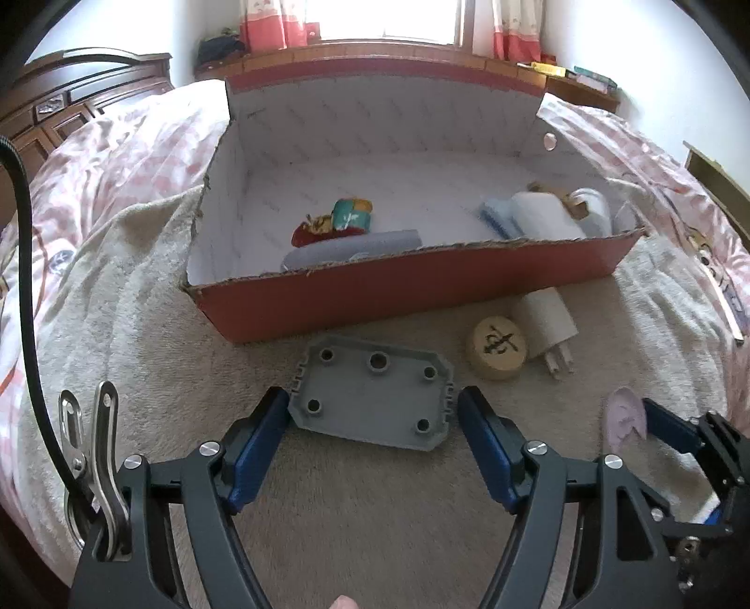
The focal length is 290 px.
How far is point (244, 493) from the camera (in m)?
0.065
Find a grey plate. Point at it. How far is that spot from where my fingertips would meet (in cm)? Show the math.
Where the fingertips would meet: pixel (374, 389), depth ≈ 13.1 cm
Grey plate: pixel (355, 389), depth ≈ 11.7 cm
Forward = object depth − fingertip depth = 11.7 − 13.1 = -1.4 cm
Right of the fingertips ≈ -0.8 cm
Down from the fingertips ≈ -0.4 cm
Total distance = √(forward² + right² + down²) = √((-1.4)² + (-0.8)² + (-0.4)²) = 1.7 cm
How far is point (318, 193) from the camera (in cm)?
19.2
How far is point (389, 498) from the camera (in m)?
0.101
